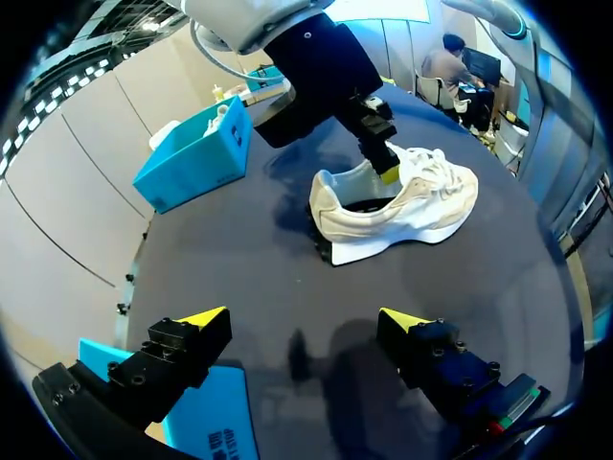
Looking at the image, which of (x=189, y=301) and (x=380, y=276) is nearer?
(x=380, y=276)

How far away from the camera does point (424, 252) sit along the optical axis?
25.4 cm

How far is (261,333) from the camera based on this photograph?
9.77 inches

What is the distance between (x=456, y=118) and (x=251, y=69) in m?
2.29

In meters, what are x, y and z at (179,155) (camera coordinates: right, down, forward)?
(-0.283, -0.179, 0.371)

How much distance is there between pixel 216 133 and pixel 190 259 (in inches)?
10.45

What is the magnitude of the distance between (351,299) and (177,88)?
2843 mm

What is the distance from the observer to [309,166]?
423mm

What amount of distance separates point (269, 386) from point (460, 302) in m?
0.27

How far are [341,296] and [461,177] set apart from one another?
24.2 cm

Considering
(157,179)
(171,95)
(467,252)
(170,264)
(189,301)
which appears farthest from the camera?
(171,95)

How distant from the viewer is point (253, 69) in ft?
5.56

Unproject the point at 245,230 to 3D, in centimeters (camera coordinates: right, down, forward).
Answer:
(-10.8, -0.8, 36.3)

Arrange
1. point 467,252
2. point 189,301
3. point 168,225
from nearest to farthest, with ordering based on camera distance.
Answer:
1. point 467,252
2. point 189,301
3. point 168,225

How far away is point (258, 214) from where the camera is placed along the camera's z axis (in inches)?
14.87

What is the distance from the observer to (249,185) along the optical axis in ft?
1.44

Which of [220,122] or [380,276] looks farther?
[220,122]

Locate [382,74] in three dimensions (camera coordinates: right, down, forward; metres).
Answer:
(0.827, -1.698, 1.523)

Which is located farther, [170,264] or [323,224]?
[170,264]

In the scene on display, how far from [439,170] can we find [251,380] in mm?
380

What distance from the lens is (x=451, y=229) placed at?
237mm

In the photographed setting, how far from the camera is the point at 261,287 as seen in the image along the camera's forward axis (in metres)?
0.29

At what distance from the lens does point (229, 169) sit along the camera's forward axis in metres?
0.44
